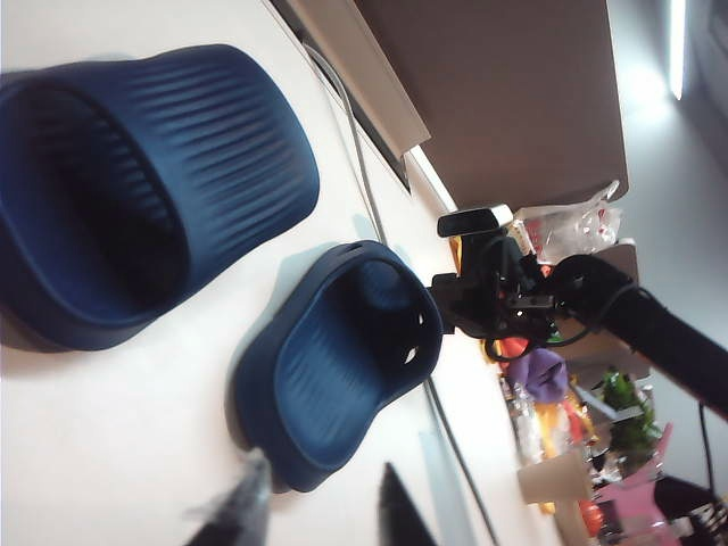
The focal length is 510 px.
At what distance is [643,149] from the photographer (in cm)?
453.5

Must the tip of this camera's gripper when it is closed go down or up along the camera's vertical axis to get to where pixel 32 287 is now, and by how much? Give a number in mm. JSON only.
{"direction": "up", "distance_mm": 34}

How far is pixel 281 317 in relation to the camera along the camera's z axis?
323mm

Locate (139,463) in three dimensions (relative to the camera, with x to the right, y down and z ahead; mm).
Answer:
(-95, 77, 211)

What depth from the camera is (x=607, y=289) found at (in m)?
0.513

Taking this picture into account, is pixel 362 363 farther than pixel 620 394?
No

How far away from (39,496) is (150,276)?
85 mm

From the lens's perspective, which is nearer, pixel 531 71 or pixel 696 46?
pixel 531 71

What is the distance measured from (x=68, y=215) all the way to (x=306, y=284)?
182 mm

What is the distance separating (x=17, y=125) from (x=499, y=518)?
2.155 feet

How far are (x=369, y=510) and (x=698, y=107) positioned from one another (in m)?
5.347

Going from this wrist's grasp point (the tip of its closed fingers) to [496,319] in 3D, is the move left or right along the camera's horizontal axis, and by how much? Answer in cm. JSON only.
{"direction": "right", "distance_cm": 12.2}

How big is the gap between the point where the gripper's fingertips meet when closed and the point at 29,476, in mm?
131

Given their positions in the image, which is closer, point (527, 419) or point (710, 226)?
point (527, 419)

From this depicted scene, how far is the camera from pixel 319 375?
1.064 ft

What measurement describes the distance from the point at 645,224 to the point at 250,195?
4720 mm

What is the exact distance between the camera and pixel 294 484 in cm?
28.5

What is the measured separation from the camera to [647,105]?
15.263ft

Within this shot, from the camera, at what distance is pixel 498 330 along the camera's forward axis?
476 millimetres

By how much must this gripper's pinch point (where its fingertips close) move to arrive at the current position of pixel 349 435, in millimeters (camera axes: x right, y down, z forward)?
(-6, 64, 231)

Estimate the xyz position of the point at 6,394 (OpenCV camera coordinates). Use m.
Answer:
(-0.122, 0.040, 0.172)

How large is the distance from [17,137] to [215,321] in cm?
13.2

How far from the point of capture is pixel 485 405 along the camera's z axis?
0.784 m

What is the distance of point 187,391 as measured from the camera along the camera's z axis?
24.8cm

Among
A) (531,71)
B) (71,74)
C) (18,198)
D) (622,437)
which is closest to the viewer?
(18,198)

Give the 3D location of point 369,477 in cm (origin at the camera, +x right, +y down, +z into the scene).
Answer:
(-0.3, 15.1, 38.6)

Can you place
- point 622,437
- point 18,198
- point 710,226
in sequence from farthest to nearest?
point 710,226
point 622,437
point 18,198
